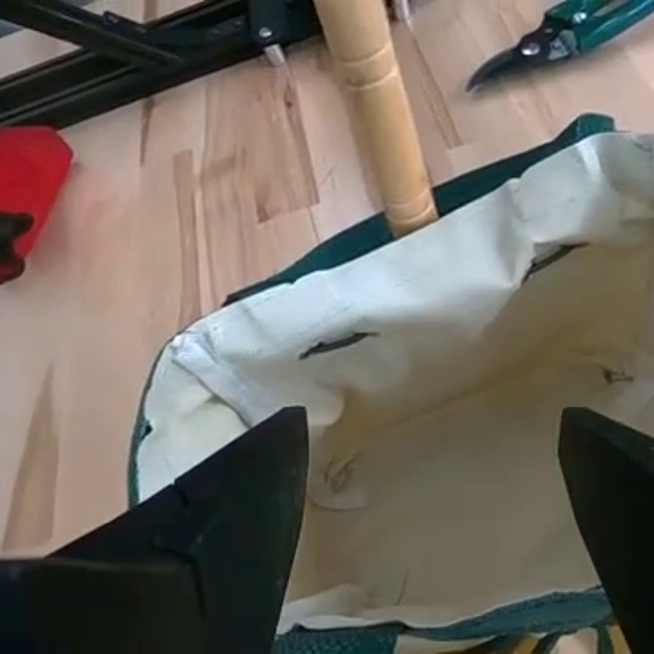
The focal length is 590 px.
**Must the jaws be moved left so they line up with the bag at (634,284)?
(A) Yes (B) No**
B

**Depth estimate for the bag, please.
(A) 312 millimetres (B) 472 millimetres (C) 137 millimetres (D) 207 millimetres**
D

